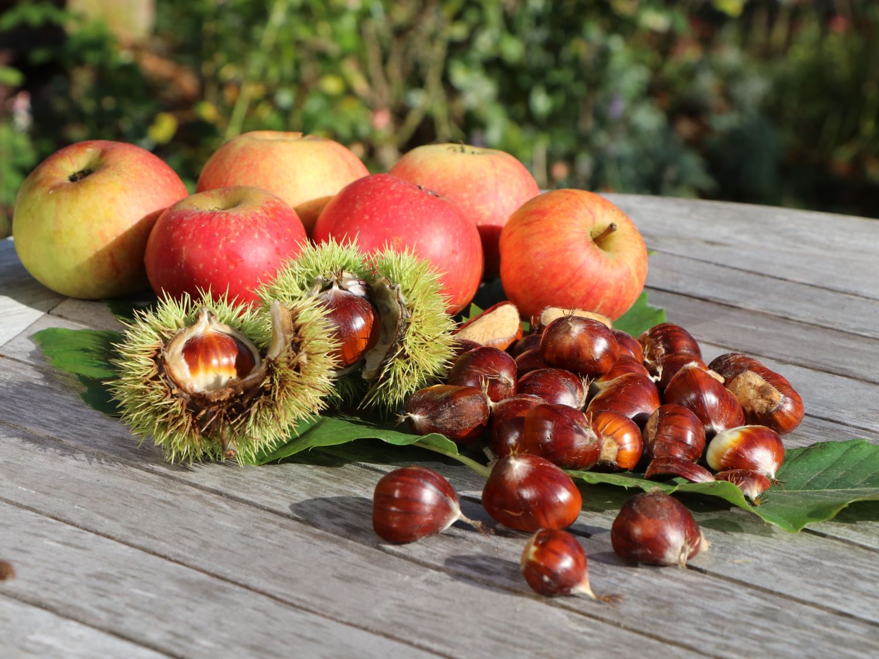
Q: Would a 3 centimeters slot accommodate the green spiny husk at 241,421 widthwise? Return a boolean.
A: false
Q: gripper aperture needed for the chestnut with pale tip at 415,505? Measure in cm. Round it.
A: 2 centimeters
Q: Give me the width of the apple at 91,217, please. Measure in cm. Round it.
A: 7 centimeters
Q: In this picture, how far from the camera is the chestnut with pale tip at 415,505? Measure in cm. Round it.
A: 41 centimeters
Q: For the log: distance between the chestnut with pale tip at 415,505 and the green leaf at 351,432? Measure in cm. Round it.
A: 5 centimeters
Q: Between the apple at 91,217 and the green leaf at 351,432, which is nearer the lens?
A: the green leaf
